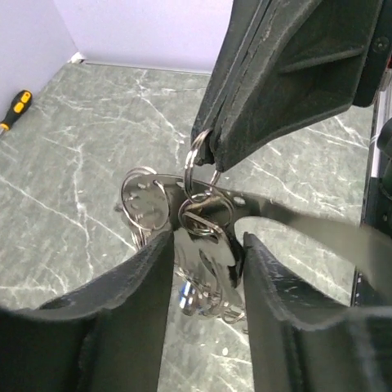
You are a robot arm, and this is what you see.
The surface at (372, 63) nearer to the lens than the surface at (62, 232)?
=> yes
The surface at (129, 335) nearer to the lens than the surface at (119, 175)?
=> yes
The surface at (33, 207) nearer to the lens than the surface at (227, 72)?
=> no
How far is the surface at (313, 21) from me, looking through this camera?
=> around 118 mm
